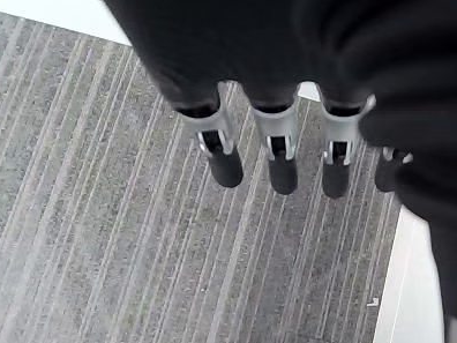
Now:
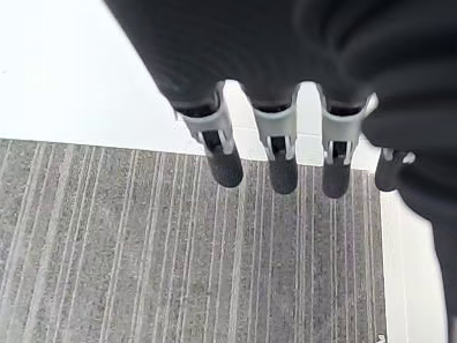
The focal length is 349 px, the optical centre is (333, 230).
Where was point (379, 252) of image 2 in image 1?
[394, 217]
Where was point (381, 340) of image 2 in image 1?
[374, 302]
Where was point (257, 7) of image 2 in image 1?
on the gripper
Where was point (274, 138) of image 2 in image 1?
on the gripper
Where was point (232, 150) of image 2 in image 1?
on the gripper
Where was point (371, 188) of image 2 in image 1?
hidden
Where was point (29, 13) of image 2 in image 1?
out of view
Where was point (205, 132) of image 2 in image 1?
on the gripper
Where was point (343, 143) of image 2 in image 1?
on the gripper
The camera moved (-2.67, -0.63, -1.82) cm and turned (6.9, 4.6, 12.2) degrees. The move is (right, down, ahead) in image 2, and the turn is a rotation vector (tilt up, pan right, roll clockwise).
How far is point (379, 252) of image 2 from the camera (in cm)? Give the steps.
Match in image 1: (394, 217)
Lens distortion: small
With the camera's turn undone = (394, 217) rotated by (-6.9, -4.6, -12.2) degrees = (366, 249)
Disparity in x = 366 - 379 = -13 px
Pixels from centre = 366 - 333 = 33 px
Depth = (focal length × move right - pixels from centre × move ahead) / disparity = (349 × (-2.67) - 33 × (-1.82)) / (-13) = (-931.83 - (-60.06)) / (-13) = -871.77 / (-13) = 67.1 cm
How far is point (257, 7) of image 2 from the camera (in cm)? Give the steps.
Match in image 1: it moves with the camera, so can't triangulate
Estimated depth ≈ 6.1 cm
